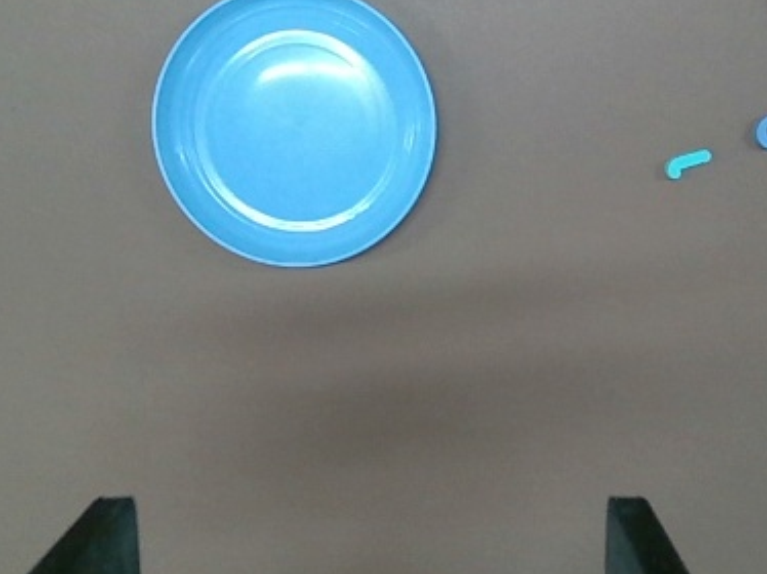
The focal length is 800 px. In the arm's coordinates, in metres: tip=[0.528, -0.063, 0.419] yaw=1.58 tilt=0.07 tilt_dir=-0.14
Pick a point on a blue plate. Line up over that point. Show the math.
Blue plate: at (292, 97)
Spot straight below the gripper: (417, 205)
Gap right in the image ≈ -0.088 m
Gap up in the image ≈ 0.080 m
Image right, in the arm's axes = (cos(yaw), sin(yaw)) = (cos(1.58), sin(1.58)) = (-0.009, 1.000)
Image up, in the arm's axes = (-sin(yaw), cos(yaw)) = (-1.000, -0.009)
Move = gap right × image right + gap up × image up = -0.088 × (-0.009, 1.000) + 0.080 × (-1.000, -0.009) = (-0.079, -0.089) m
Goal = tip + move = (0.528, -0.063) + (-0.079, -0.089) = (0.449, -0.152) m
Length of the move = √((-0.079)² + (-0.089)²) = 0.119 m
Lined up before moving (within 0.02 m)? 0.119 ≥ 0.02, so no
